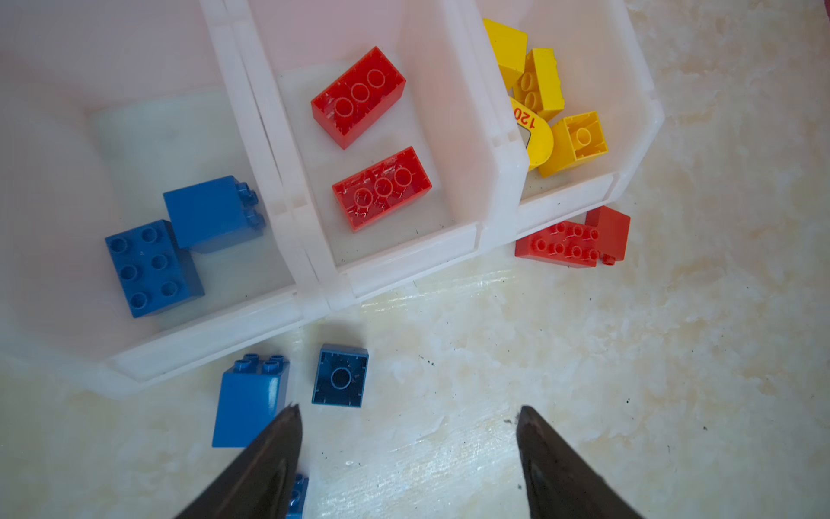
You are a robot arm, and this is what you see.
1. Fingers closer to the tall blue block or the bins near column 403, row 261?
bins
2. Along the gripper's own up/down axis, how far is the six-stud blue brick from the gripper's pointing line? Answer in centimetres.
up: 0.5
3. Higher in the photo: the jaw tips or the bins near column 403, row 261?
the bins near column 403, row 261
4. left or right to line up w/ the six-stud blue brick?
left
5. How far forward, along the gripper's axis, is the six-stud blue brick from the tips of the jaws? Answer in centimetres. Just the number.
8.6
